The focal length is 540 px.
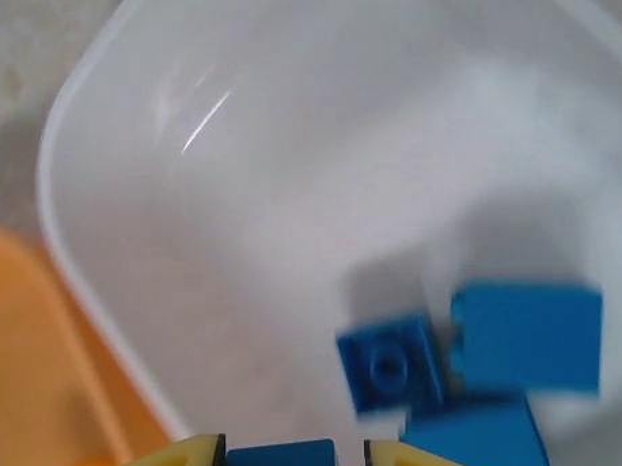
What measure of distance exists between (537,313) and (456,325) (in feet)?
0.081

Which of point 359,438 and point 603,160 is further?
point 359,438

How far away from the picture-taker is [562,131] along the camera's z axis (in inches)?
7.21

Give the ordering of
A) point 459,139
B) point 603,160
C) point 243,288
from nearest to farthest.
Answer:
1. point 603,160
2. point 459,139
3. point 243,288

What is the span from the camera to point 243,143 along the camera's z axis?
223 millimetres

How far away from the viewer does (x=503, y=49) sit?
0.184 meters

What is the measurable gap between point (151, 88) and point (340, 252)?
9.4 cm

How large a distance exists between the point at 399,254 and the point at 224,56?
101mm

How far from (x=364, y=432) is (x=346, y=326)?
43mm

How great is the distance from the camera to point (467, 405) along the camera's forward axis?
0.564ft

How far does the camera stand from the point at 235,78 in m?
0.217

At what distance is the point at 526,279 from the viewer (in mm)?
191

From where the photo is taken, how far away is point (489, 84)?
0.193 m

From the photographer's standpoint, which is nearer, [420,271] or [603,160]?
[603,160]

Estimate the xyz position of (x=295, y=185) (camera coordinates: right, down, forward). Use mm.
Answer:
(-6, -19, 218)

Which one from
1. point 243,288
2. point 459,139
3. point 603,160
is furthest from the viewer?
point 243,288

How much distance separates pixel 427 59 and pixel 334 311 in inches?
4.00

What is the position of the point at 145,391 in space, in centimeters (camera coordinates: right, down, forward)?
(-5.4, 5.2, 16.9)

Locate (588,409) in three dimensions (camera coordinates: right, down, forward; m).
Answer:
(0.096, 0.061, 0.184)

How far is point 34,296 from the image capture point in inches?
10.31

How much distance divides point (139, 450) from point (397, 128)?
14.9cm

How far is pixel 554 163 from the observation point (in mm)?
187
